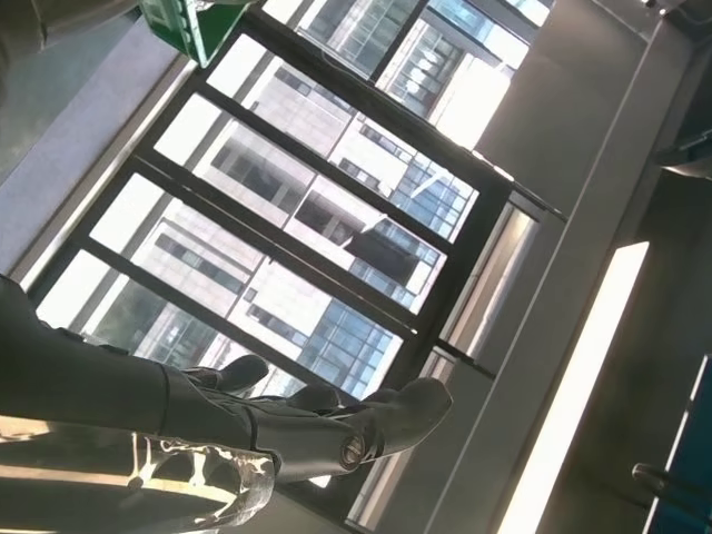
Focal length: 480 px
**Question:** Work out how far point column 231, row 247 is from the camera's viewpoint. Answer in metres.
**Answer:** 2.862 m

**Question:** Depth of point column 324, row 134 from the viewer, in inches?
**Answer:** 121.9 in

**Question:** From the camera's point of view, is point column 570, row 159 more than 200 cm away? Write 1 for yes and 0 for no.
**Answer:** 1

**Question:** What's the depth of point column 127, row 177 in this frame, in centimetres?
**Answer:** 277.8 cm

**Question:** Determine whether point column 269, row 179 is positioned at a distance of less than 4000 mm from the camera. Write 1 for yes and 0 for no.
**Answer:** 1

